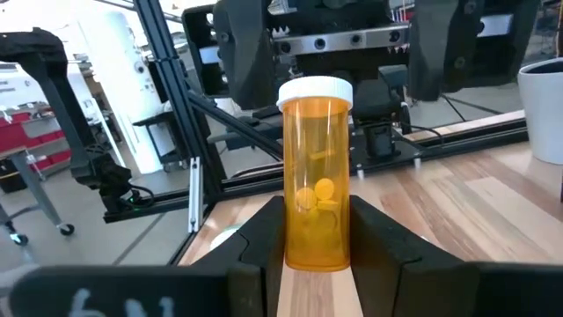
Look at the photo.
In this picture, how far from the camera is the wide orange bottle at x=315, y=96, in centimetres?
9.6 cm
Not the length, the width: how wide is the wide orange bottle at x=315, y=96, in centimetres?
2.2 cm
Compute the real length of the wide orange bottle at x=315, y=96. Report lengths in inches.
2.5 in
